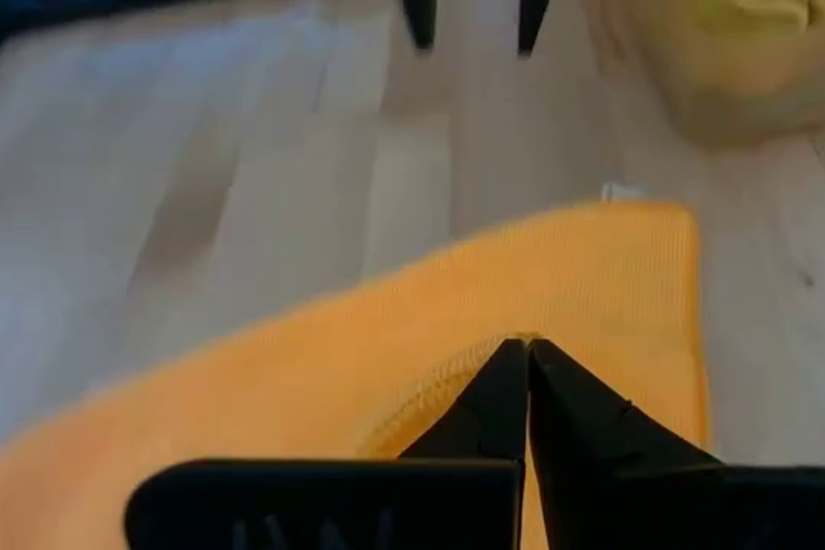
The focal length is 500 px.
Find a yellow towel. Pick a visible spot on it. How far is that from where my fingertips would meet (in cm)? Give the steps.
Where the fingertips would meet: at (526, 366), depth ≈ 11.0 cm
Yellow towel: at (329, 384), depth ≈ 21.5 cm
Forward = object depth − fingertip depth = 21.5 − 11.0 = 10.5 cm
Right of the fingertips ≈ -7.6 cm
Down from the fingertips ≈ 2.6 cm
Total distance = √(forward² + right² + down²) = √(10.5² + (-7.6)² + 2.6²) = 13.2 cm
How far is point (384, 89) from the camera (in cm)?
33.1
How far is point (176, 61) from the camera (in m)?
0.40
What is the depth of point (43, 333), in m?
0.27
